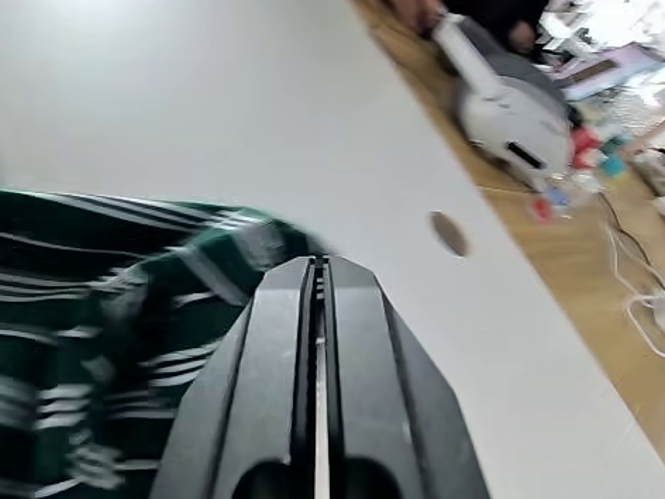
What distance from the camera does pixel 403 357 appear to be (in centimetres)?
6.9

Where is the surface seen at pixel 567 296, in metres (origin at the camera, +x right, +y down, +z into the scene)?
(0.245, 0.049, 0.453)

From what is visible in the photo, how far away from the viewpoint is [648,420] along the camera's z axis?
0.40 meters

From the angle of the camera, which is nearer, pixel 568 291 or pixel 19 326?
pixel 19 326

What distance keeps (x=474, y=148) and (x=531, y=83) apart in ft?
0.36

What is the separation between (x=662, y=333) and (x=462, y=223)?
385 millimetres

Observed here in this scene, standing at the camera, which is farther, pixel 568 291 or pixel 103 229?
pixel 568 291

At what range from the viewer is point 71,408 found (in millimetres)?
131

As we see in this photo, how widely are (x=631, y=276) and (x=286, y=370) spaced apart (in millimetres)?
727

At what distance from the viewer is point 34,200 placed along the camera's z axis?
0.15 meters

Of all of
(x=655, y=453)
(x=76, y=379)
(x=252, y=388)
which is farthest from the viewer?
(x=655, y=453)

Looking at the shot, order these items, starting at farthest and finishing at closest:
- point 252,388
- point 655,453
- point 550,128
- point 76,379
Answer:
point 550,128
point 655,453
point 76,379
point 252,388

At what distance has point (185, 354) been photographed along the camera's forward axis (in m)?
0.14

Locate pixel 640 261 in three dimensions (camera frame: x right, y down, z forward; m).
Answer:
(0.516, 0.020, 0.726)

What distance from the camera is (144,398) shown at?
0.14 meters

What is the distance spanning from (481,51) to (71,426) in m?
0.61

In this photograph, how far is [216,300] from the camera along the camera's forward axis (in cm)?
14.8

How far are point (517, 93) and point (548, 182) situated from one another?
0.459 ft

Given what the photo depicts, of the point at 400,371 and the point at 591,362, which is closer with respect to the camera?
the point at 400,371

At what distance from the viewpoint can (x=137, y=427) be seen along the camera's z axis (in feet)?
0.45

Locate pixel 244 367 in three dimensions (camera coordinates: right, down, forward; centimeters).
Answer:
(-1.4, 1.9, 6.7)

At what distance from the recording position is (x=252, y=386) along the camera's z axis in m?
0.07
